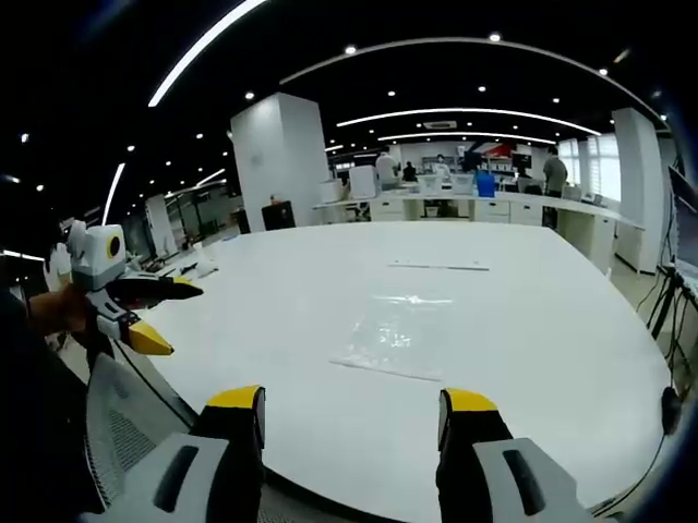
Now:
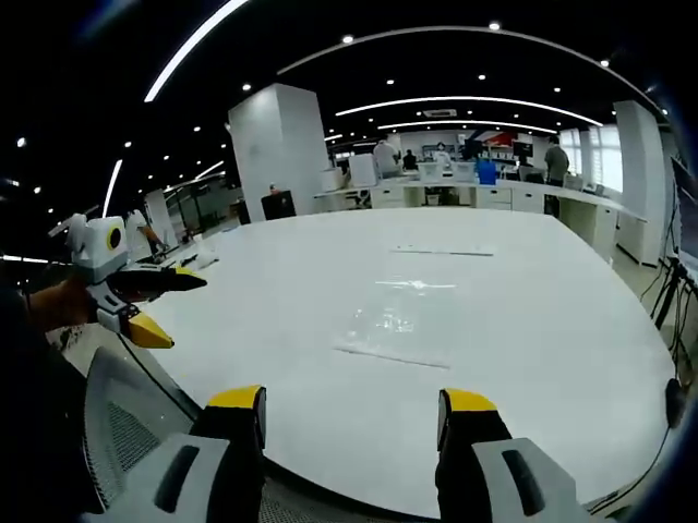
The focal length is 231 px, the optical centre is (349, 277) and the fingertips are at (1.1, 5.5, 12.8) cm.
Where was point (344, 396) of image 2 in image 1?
[340, 408]
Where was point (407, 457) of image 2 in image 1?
[402, 467]
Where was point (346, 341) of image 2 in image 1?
[343, 355]
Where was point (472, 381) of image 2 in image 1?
[470, 386]
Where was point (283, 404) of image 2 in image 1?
[280, 416]
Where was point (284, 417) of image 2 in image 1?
[281, 428]
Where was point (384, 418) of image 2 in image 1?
[380, 430]
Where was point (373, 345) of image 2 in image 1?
[370, 359]
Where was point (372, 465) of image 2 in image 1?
[367, 475]
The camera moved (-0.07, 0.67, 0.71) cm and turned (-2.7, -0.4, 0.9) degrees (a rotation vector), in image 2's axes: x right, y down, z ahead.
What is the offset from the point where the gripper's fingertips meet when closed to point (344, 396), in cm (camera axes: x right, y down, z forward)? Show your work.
Match in image 1: (340, 408)
Lens distortion: too large to triangulate
Depth by eye ≈ 25.8 cm
Right of the camera ≈ -0.7 cm
Down from the camera ≈ 14.6 cm
From the fingertips = (right, down, depth) - fingertips = (-0.7, 14.6, 25.8) - (1.1, 5.5, 12.8) = (-1.8, 9.1, 13.0) cm
Between the fingers? no
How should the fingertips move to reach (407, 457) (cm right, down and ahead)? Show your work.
Match in image 1: (402, 467)
Lens distortion: too large to triangulate
Depth by eye ≈ 17.2 cm
Right of the camera ≈ 5.7 cm
Down from the camera ≈ 17.8 cm
From the fingertips = (right, down, depth) - fingertips = (5.7, 17.8, 17.2) - (1.1, 5.5, 12.8) = (4.6, 12.3, 4.4) cm
Between the fingers? no
